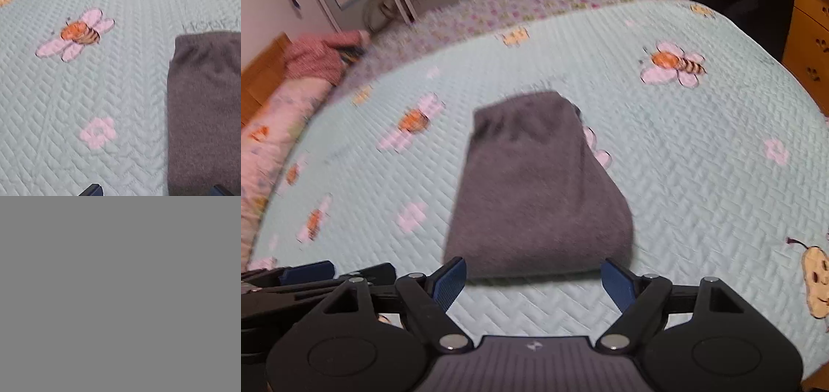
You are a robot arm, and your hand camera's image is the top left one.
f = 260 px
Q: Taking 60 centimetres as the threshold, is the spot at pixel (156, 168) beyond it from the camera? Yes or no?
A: no
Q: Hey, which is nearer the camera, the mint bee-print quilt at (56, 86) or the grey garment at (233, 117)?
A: the grey garment
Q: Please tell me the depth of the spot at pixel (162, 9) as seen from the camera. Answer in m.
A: approximately 0.557 metres
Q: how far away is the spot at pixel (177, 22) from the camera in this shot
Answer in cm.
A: approximately 51.8 centimetres
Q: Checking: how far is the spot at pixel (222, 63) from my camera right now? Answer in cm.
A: approximately 35.8 centimetres
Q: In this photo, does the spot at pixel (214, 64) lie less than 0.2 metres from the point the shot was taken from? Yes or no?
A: no
